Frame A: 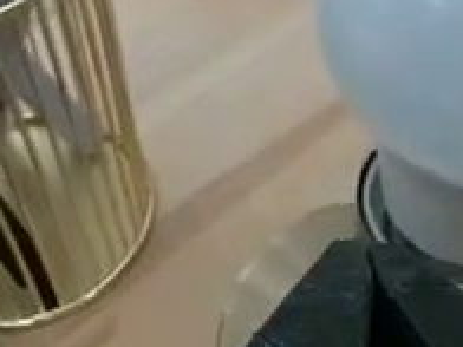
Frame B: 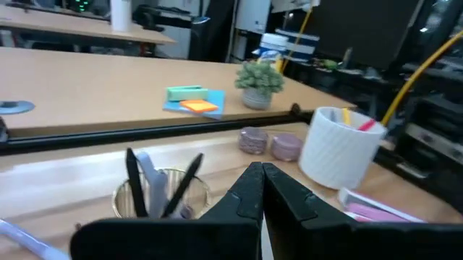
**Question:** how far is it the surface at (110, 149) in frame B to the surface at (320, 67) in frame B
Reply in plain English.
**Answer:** ~2094 mm

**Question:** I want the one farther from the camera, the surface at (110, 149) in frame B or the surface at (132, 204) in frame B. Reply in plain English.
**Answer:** The surface at (110, 149) in frame B is farther.

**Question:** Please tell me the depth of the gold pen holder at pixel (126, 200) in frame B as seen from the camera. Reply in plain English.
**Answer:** I'd estimate 200 mm.

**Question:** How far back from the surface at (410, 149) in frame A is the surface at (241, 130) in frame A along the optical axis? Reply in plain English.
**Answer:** Estimated 143 mm.

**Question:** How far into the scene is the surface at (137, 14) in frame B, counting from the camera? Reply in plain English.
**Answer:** 2493 mm or so.

